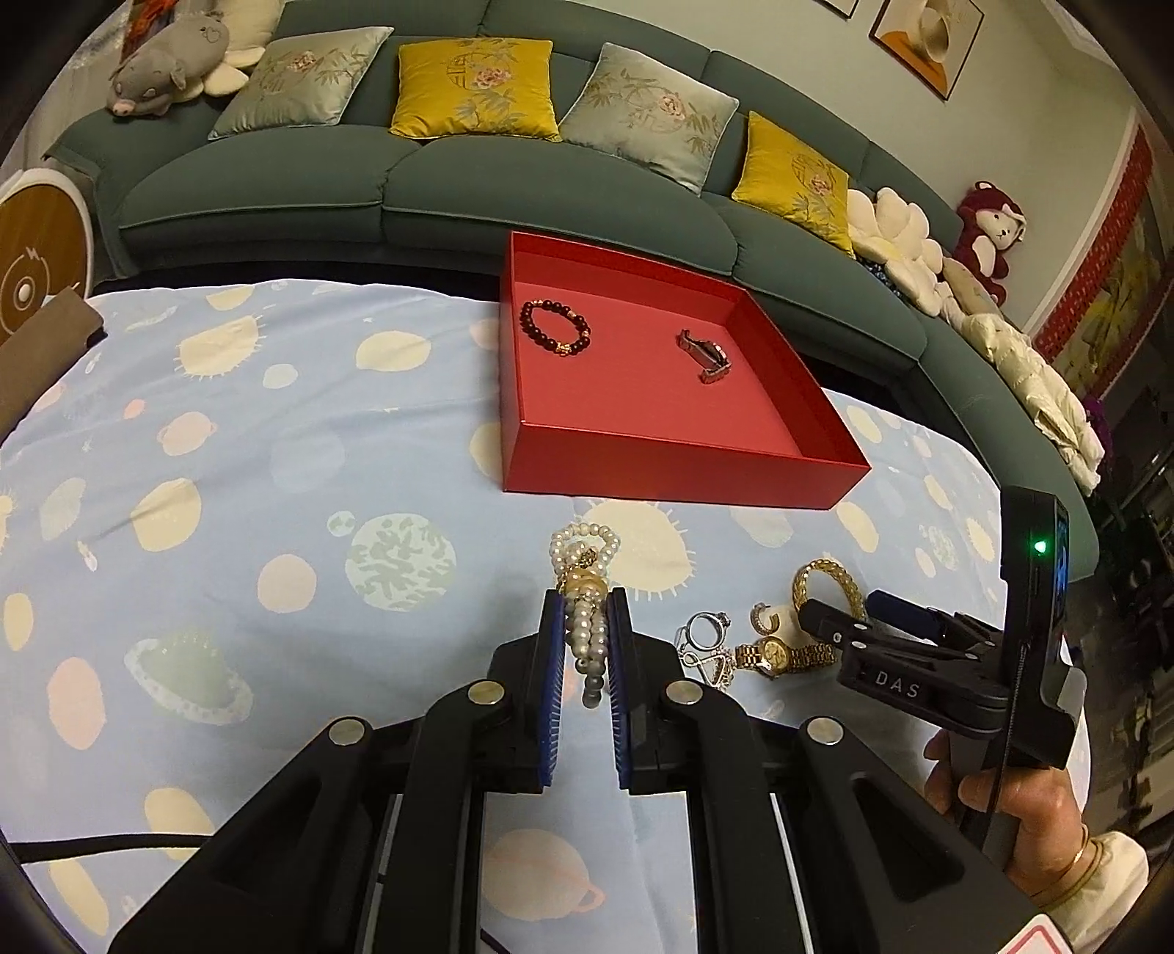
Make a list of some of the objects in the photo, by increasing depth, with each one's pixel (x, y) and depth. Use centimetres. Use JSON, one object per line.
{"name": "red box", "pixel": [630, 415], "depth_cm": 30.1}
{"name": "yellow pillow", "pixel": [783, 176], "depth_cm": 97.6}

